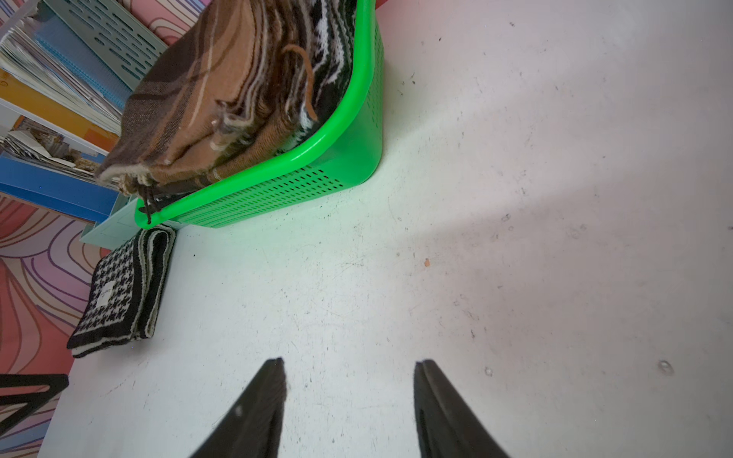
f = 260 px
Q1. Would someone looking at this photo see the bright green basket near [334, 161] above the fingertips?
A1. Yes

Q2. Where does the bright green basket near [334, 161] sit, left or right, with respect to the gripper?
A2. Left

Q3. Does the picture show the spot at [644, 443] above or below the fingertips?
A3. Below

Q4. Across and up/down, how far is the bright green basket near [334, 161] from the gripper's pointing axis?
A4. Left: 0.7 in / up: 1.5 in

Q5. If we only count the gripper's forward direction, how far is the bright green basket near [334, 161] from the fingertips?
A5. About 6.0 in

